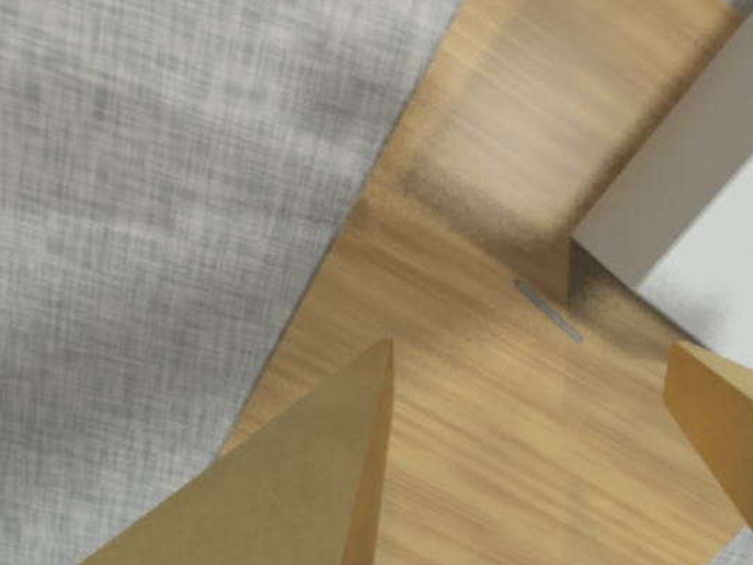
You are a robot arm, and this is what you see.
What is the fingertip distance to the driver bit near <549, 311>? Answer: About 0.11 meters.
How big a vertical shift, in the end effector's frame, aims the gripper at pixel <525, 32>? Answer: Up 0.09 meters.
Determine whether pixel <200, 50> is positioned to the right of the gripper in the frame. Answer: No.
